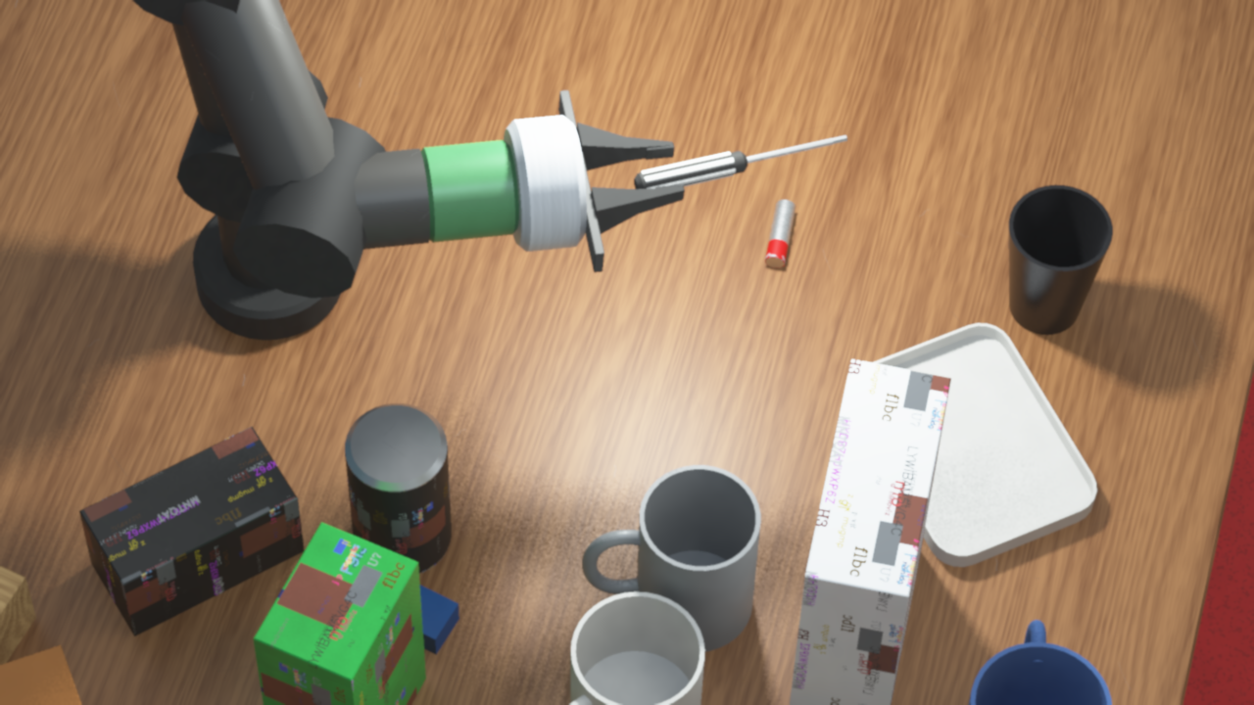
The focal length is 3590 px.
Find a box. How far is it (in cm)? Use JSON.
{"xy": [868, 537], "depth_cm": 215.9}
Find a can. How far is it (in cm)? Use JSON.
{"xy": [400, 482], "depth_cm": 228.8}
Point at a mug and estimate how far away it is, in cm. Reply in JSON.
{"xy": [692, 535], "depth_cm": 238.2}
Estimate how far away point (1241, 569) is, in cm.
322.8
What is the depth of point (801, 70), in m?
2.620
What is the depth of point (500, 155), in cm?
224.8
